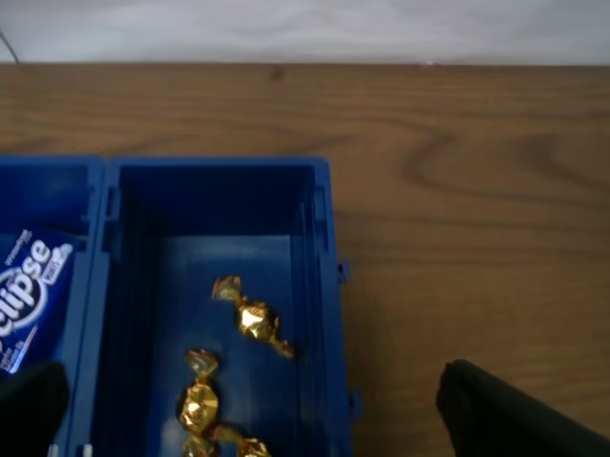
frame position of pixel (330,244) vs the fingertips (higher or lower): higher
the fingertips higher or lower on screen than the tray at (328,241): lower
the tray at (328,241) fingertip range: 0.083 metres
